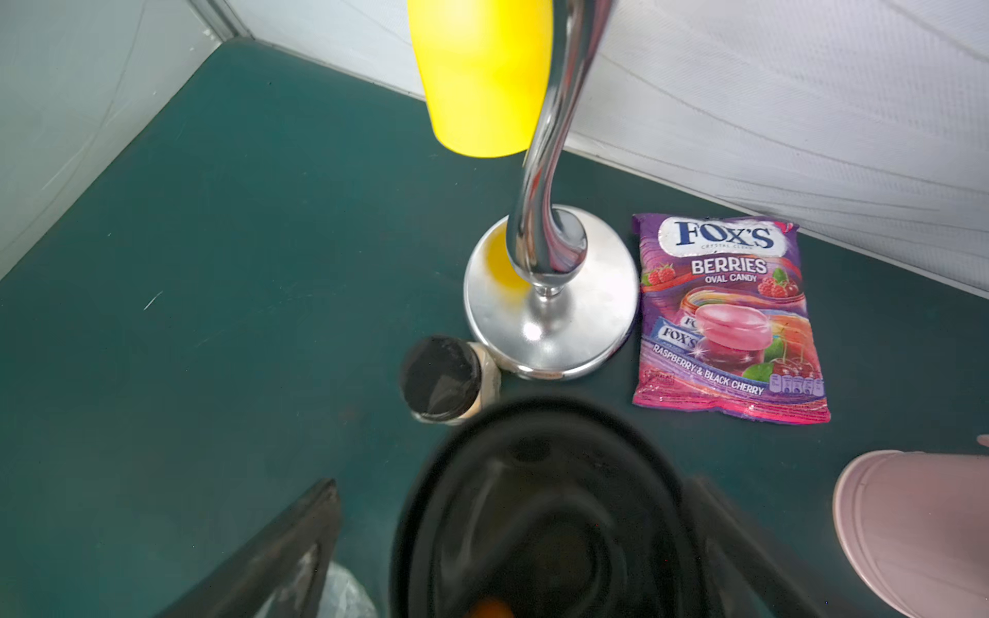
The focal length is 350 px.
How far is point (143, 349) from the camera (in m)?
0.323
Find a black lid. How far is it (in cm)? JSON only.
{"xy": [441, 365], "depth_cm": 18.7}
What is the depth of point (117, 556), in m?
0.266
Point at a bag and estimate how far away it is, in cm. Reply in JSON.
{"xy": [729, 355], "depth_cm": 25.1}
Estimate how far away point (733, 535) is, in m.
0.070
